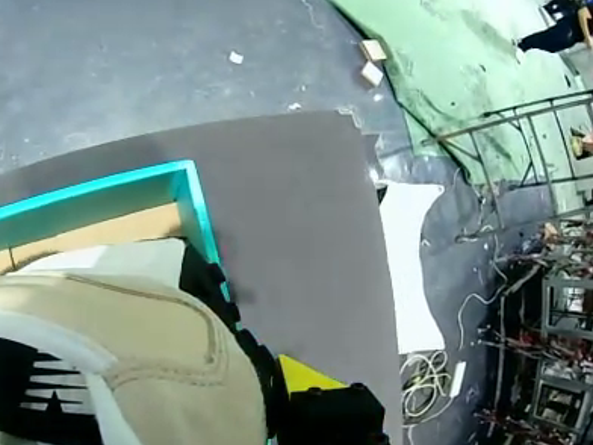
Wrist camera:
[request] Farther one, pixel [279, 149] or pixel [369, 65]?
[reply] Pixel [369, 65] is the farther one.
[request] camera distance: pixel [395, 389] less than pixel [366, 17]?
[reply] Yep
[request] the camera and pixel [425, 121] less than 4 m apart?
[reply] Yep
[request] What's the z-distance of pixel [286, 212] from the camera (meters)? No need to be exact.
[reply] Estimated at 0.41 m.
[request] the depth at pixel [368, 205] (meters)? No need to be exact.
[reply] That's 0.46 m.
